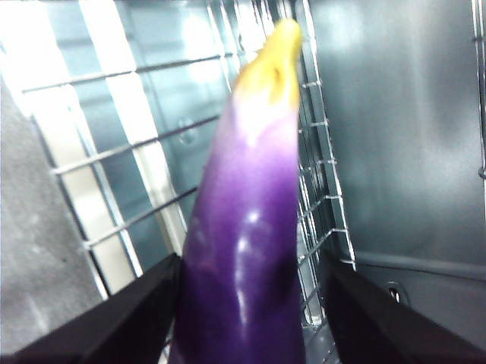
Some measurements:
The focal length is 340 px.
[INFO] fingertip distance (the eggplant) (cm): 2.5
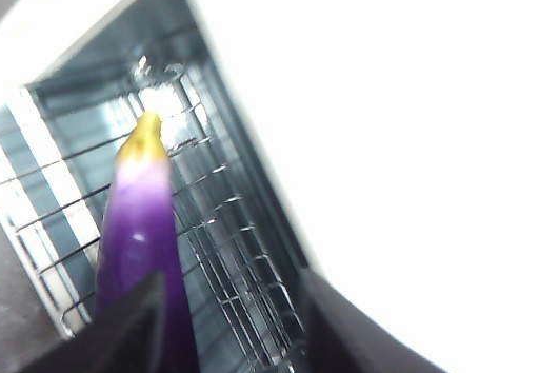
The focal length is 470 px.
[INFO] fingertip distance (the glossy purple eggplant) (cm): 10.9
